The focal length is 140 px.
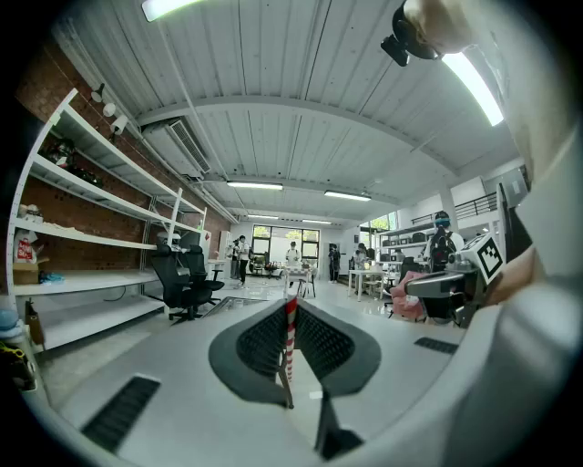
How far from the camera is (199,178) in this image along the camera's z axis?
275.6 cm

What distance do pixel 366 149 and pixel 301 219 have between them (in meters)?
3.629

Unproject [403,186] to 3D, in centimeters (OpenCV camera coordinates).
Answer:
(281.6, -116.8, 280.9)

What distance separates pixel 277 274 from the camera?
6.092 meters

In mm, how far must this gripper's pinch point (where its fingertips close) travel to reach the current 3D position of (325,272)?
5787

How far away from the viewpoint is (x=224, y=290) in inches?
133.02

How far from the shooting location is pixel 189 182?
2681 millimetres

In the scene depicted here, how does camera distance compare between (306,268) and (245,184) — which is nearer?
(245,184)

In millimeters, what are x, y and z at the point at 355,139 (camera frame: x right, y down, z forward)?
(1010, -1473, 1798)

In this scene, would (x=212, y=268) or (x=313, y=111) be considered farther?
(x=212, y=268)

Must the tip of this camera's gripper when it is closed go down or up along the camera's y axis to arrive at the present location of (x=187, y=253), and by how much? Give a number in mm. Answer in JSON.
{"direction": "down", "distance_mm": 311}

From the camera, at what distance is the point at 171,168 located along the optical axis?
2.012 meters

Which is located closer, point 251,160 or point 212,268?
point 251,160

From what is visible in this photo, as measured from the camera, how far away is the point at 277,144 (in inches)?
82.32

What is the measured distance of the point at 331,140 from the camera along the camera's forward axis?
75.66 inches

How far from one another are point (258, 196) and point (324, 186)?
6.904 feet

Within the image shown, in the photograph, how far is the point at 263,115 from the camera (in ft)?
5.011

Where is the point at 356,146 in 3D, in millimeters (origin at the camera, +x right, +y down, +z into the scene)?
(1086, -1439, 1942)

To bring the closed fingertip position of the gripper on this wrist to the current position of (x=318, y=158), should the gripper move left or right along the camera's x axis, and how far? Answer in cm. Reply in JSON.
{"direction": "right", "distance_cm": 50.0}

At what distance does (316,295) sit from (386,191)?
11.456 ft

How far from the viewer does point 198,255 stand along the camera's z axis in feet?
7.842

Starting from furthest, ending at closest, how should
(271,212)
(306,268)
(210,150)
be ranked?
1. (271,212)
2. (306,268)
3. (210,150)

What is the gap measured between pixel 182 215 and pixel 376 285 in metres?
5.626

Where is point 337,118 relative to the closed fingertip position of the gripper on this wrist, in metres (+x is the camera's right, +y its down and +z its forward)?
(0.544, -1.427, 1.208)

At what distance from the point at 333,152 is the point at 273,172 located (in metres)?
1.379

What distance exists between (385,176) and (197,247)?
4223mm

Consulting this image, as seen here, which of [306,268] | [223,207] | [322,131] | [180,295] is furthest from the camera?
[223,207]
